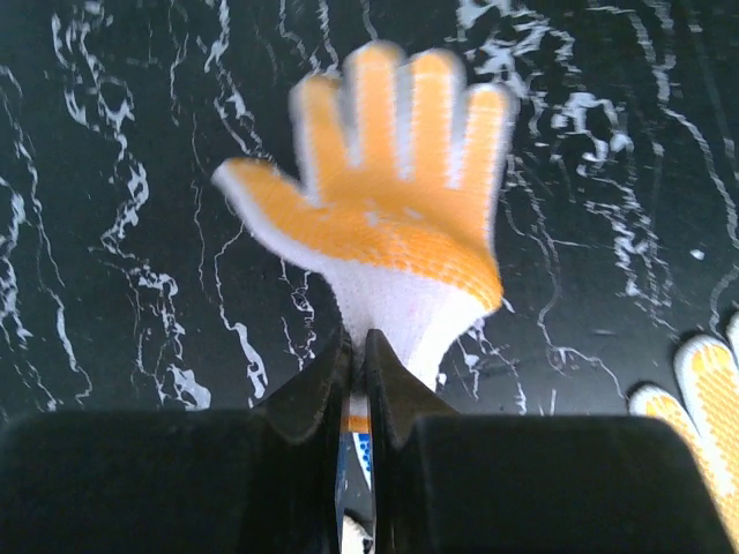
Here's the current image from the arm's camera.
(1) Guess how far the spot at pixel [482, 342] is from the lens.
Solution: 27.1 centimetres
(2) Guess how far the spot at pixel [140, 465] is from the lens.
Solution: 3.2 centimetres
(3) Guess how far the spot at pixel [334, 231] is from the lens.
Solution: 17.7 centimetres
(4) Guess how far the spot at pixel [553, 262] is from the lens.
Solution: 25.9 centimetres
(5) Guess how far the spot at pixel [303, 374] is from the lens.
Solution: 10.1 centimetres
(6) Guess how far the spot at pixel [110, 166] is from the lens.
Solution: 31.8 centimetres
